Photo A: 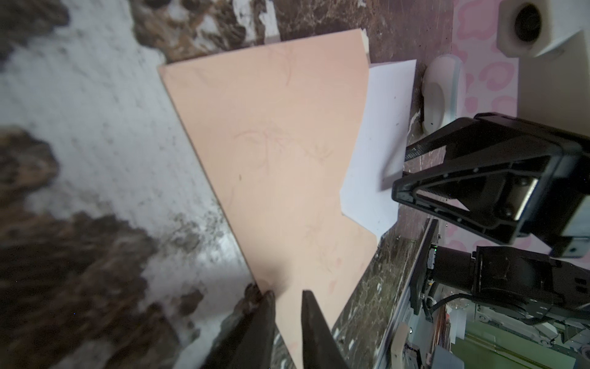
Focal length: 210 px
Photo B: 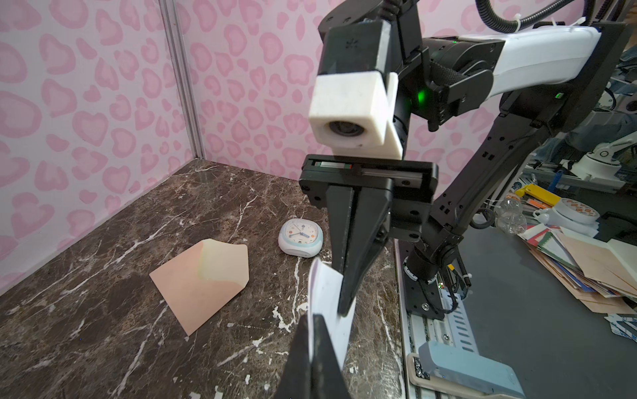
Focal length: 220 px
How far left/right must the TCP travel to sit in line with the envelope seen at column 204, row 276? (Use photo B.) left by 20.8 cm
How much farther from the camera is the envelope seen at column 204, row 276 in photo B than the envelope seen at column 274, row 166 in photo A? 35.8 cm
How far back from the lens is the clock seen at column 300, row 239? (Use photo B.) around 51.4 cm
